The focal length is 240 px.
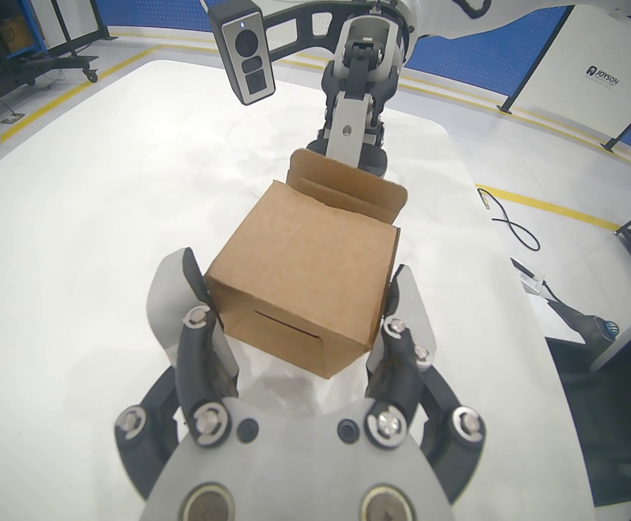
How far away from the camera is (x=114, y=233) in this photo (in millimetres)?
198

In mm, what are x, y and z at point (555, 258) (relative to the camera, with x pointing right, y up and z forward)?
(1378, 35, 1187)

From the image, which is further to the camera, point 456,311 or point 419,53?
point 419,53

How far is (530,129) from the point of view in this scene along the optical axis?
2213 millimetres

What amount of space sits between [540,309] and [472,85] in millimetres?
3018

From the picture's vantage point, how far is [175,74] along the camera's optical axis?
40.2 cm

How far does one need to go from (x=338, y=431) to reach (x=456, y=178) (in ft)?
1.306

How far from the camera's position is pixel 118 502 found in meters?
0.105

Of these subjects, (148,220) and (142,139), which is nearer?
(148,220)

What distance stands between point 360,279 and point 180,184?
225 mm

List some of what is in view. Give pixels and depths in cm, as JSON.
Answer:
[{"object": "carton", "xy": [305, 261], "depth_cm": 10.8}]

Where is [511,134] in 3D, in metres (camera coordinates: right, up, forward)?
(1.957, 1.212, 2.056)

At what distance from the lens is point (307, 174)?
0.130 metres

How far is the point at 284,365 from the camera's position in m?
0.159

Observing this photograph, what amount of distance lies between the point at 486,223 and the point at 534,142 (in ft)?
9.247

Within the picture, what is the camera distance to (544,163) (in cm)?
181.4

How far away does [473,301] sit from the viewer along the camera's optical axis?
21.5cm

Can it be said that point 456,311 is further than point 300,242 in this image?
Yes
